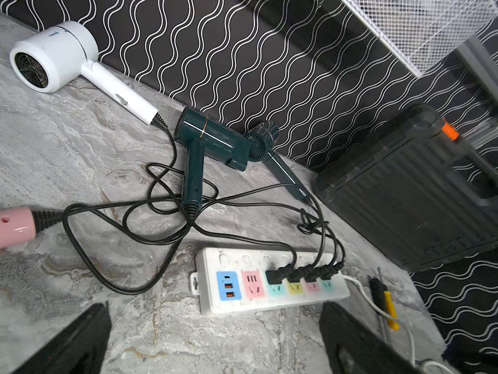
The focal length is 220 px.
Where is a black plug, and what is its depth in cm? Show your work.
Pixel: (275, 276)
Opposite edges: (266, 279), (292, 271)
Size in the image = √((292 − 266)² + (279 − 271)²) = 27 px
Physical size ≈ 3.9 cm
Distance from the camera = focal length × physical size ÷ size in the image = 220 × 3.9 ÷ 27 = 31.8 cm
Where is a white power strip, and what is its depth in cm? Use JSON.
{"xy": [228, 283], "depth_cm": 29.7}
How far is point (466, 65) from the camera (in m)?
0.496
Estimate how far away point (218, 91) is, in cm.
54.9
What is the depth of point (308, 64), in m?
0.512
